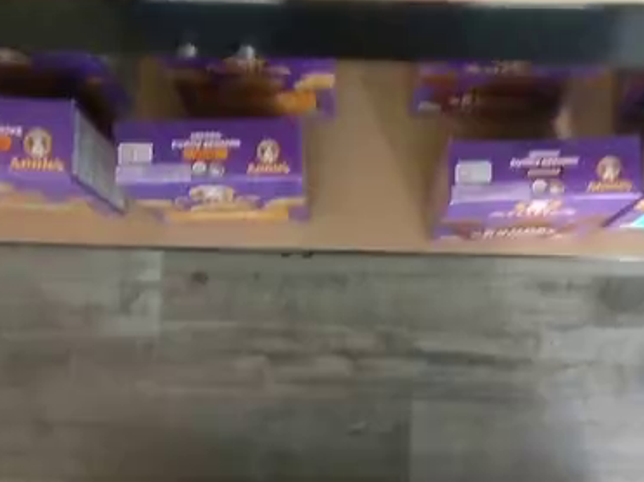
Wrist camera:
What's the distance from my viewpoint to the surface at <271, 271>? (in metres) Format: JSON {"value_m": 1.029}
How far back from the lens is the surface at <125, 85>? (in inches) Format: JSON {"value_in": 35.2}
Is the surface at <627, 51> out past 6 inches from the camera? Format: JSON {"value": true}
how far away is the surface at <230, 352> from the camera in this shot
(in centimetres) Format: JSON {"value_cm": 101.9}
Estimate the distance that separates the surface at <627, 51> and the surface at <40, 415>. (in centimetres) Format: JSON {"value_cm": 79.3}
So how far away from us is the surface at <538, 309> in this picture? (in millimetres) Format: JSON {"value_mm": 1017}
